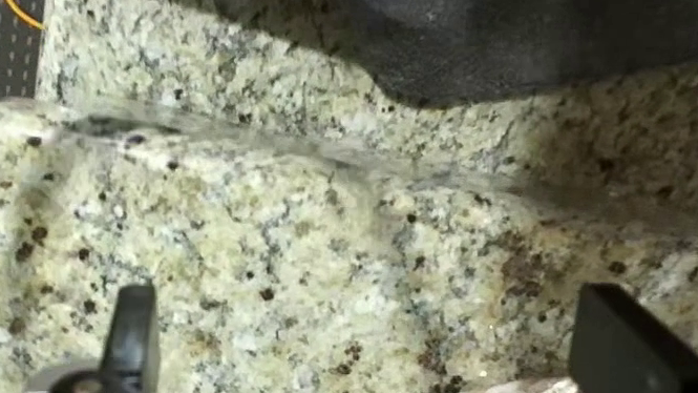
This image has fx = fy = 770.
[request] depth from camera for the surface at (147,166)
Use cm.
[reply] 31.1 cm
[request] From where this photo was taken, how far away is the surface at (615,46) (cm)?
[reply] 43.9 cm
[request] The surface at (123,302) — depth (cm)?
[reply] 13.9 cm
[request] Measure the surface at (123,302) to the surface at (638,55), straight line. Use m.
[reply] 0.373 m
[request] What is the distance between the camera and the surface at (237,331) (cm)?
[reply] 33.9 cm
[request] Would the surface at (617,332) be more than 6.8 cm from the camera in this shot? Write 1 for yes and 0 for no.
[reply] 1
